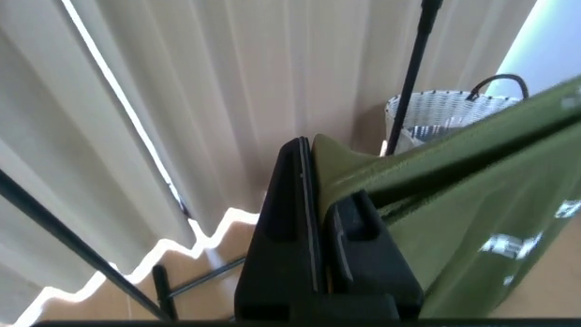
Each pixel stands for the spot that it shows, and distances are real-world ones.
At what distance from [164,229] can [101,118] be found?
1.529 ft

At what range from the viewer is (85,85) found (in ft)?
1.892

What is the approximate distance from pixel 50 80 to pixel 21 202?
283 mm

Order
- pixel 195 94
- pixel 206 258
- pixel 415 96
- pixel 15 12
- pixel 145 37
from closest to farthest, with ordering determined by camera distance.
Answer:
pixel 15 12
pixel 145 37
pixel 195 94
pixel 415 96
pixel 206 258

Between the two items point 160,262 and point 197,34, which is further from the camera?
point 160,262

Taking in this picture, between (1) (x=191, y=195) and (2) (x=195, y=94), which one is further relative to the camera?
(1) (x=191, y=195)

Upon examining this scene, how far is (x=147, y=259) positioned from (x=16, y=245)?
0.370 m

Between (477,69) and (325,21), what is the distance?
0.779 m

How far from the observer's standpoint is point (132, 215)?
36.20 inches

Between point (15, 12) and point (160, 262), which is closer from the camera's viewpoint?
point (15, 12)

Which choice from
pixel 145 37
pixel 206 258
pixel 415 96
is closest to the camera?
pixel 145 37

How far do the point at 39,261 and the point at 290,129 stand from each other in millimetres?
796

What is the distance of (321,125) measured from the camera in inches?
39.46

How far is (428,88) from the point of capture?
3.661 ft

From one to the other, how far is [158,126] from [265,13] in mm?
351

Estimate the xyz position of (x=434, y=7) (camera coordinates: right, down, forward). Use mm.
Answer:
(256, -277, 542)

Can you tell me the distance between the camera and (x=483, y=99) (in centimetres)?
89.0

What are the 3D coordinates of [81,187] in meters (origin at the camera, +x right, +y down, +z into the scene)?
(-0.507, 0.059, 0.731)

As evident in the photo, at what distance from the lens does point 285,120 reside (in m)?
0.884

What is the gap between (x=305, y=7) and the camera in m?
0.720

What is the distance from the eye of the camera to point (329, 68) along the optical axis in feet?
2.795

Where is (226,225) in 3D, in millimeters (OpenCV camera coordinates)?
(-239, 227, 1139)

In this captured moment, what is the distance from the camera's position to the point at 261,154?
978 mm
